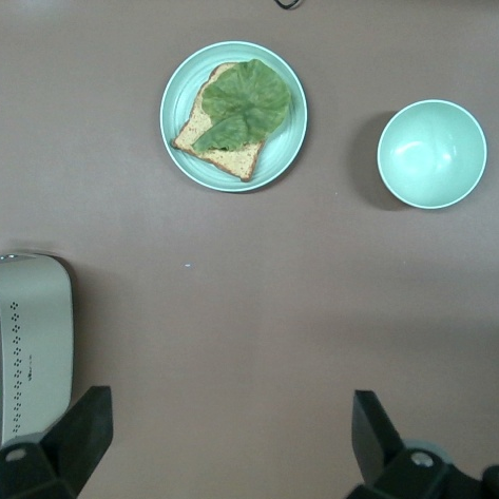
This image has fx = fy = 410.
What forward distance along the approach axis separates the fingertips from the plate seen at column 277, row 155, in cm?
41.2cm or so.

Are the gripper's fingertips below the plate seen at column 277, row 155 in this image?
Yes.

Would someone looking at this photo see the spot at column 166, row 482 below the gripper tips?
Yes.

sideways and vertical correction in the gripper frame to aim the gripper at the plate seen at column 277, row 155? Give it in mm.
It's 36mm right and 167mm up in the gripper's frame.

